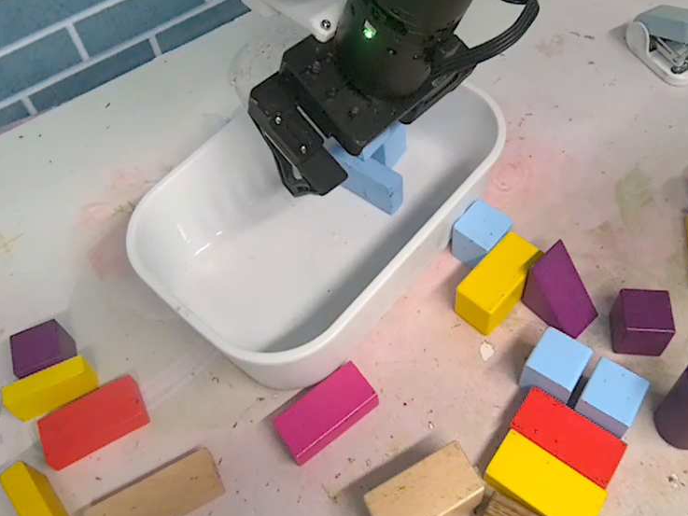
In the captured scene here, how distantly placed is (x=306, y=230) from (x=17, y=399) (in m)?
0.208

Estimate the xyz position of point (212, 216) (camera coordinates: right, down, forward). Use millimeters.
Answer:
(-92, -27, 453)

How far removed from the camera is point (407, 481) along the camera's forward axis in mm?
331

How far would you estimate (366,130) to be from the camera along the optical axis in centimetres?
32.9

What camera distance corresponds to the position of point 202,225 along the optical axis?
0.449 meters

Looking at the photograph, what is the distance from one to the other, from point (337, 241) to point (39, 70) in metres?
0.314

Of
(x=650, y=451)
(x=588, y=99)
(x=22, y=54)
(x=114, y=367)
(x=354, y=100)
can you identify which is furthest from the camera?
(x=22, y=54)

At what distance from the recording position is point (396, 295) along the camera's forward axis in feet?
1.296

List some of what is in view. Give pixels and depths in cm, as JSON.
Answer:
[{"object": "small stapler", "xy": [670, 42], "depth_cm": 49.1}]

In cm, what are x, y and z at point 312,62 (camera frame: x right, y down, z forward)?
(-1.5, -9.4, 32.8)

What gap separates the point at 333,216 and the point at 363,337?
9.9 centimetres

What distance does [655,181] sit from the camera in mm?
452

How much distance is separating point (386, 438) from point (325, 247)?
5.43 inches

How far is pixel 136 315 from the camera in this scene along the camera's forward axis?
0.441m

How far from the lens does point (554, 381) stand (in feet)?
1.149

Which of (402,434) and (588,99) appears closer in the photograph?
(402,434)

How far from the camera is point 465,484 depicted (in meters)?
0.327

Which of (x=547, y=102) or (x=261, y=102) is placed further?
(x=547, y=102)
